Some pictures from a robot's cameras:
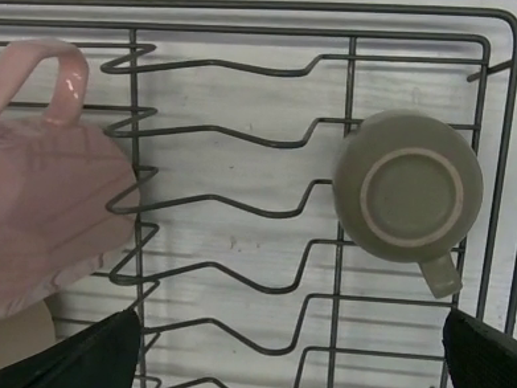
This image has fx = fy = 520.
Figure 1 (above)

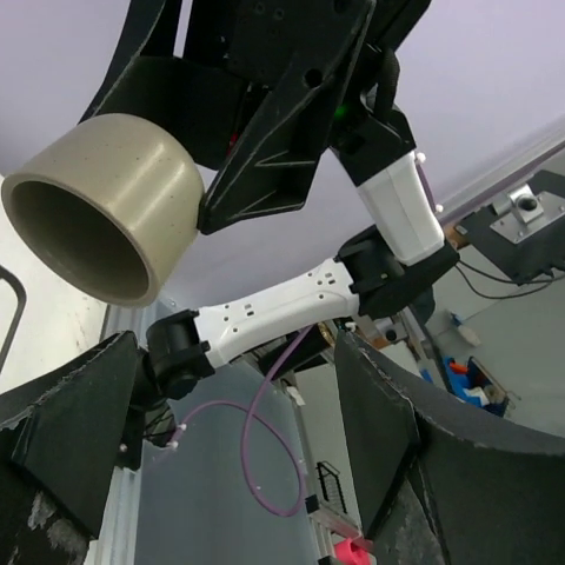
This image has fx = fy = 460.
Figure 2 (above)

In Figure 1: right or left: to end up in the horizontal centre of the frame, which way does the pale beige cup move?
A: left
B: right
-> A: left
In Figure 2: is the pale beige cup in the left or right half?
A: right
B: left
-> B: left
